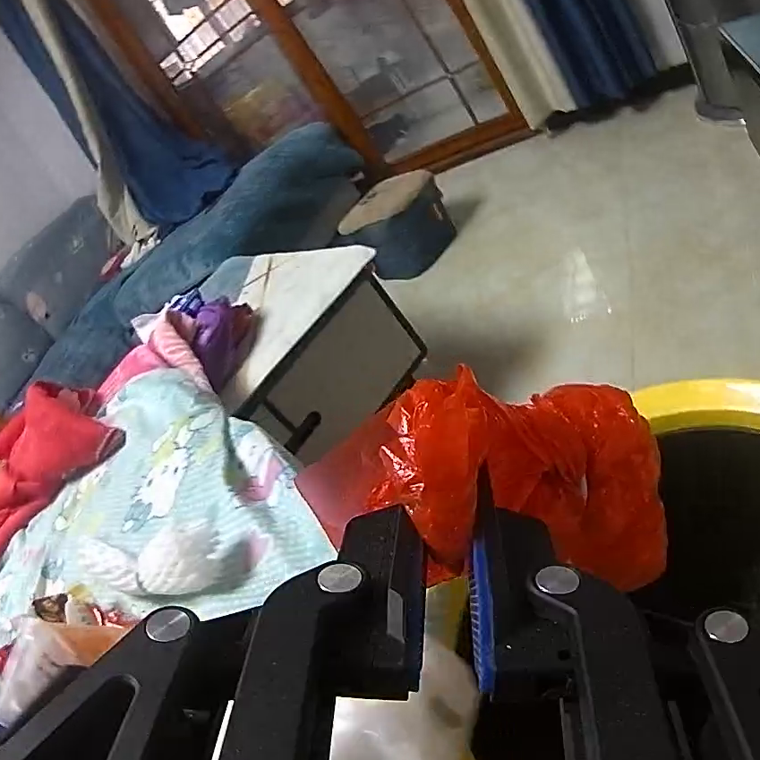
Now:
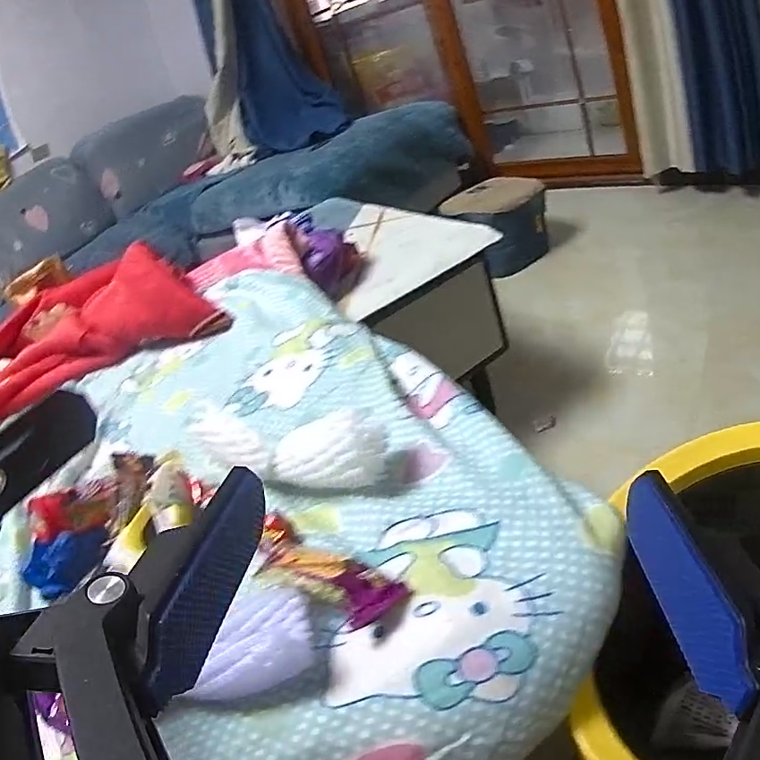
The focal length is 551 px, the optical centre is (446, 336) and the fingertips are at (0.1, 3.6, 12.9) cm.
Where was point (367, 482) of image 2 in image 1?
[209, 582]
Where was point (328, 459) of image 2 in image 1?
[168, 571]
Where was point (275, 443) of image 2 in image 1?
[137, 563]
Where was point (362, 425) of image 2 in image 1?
[186, 533]
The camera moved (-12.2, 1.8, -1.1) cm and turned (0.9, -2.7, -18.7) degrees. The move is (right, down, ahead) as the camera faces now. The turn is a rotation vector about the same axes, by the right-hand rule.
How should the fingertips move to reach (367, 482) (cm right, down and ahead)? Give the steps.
Match in image 1: (209, 582)
Lens distortion: too large to triangulate
Depth ≈ 29.1 cm
Right of the camera ≈ -4.3 cm
Down from the camera ≈ 7.9 cm
Offset = (right, down, depth) − fingertips = (-4.3, 7.9, 29.1) − (0.1, 3.6, 12.9) = (-4.4, 4.3, 16.2) cm
Would the fingertips close on that exact spot? no
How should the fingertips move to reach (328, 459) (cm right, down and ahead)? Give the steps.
Match in image 1: (168, 571)
Lens distortion: too large to triangulate
Depth ≈ 29.0 cm
Right of the camera ≈ -6.4 cm
Down from the camera ≈ 6.7 cm
Offset = (right, down, depth) − fingertips = (-6.4, 6.7, 29.0) − (0.1, 3.6, 12.9) = (-6.5, 3.1, 16.1) cm
Would the fingertips close on that exact spot? no
